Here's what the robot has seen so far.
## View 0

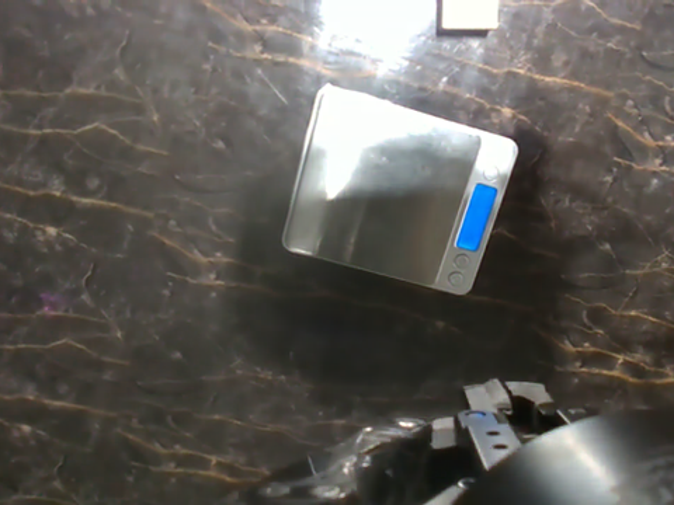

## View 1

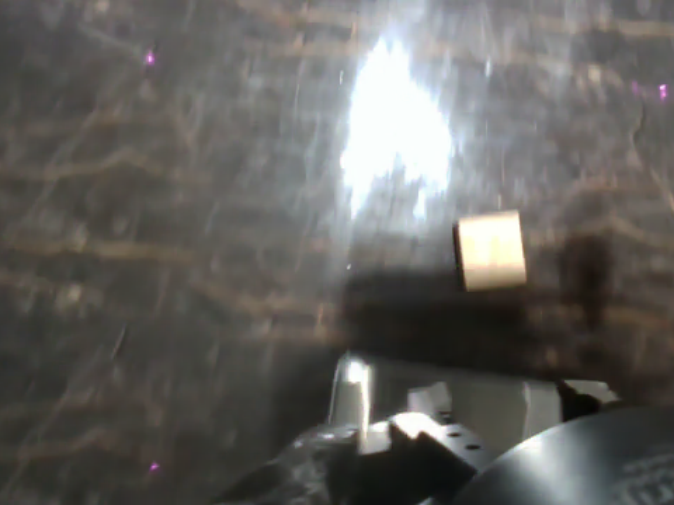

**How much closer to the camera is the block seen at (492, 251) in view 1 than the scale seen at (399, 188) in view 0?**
0.085 metres

